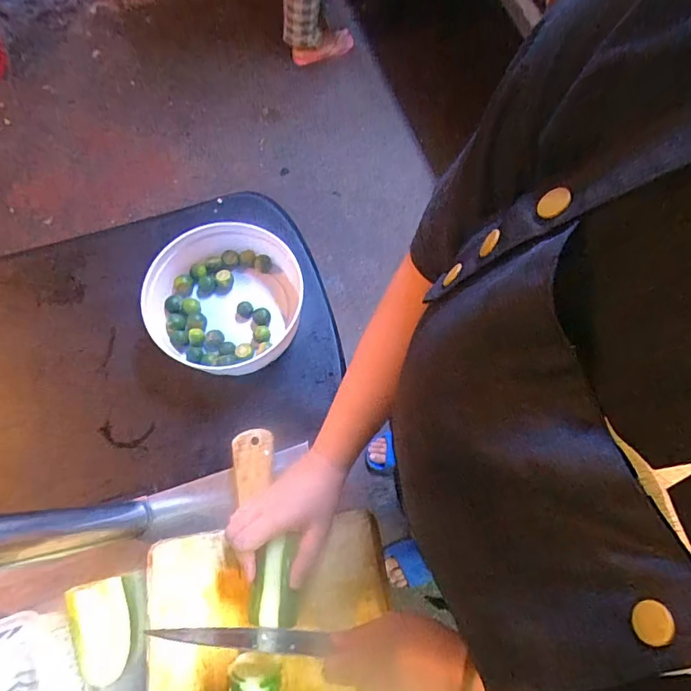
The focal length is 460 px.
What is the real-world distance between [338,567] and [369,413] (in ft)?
0.556

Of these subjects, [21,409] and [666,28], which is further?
[21,409]

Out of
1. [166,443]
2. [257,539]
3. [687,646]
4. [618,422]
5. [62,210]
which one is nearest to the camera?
[687,646]

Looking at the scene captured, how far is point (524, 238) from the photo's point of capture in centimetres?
22.1

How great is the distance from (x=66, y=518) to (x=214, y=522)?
17.6 cm

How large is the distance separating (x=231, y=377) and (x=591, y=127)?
53.5cm

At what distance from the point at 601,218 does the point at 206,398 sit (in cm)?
55.1

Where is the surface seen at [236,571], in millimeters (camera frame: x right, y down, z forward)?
(-113, 232, 475)

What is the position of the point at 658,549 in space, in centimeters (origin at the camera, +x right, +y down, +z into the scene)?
(12.7, 8.3, 18.7)

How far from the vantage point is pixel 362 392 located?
44.6 cm

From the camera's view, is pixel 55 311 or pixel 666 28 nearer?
pixel 666 28

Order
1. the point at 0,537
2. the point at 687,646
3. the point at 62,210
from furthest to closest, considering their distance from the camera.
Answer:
the point at 62,210, the point at 0,537, the point at 687,646

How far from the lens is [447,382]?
244 mm

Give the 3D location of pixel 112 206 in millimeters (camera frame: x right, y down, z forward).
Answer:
(-796, -477, 1577)

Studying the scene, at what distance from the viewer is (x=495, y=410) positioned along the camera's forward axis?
230 mm

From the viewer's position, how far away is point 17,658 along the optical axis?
0.437 metres

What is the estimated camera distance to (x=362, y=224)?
5.446ft

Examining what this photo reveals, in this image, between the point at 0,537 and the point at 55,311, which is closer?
the point at 0,537

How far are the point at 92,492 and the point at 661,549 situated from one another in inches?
24.44

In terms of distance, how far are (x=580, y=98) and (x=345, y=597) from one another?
0.463 m

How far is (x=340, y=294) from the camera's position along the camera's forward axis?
1.527 m

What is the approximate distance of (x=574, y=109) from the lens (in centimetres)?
21.0

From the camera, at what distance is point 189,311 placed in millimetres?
667
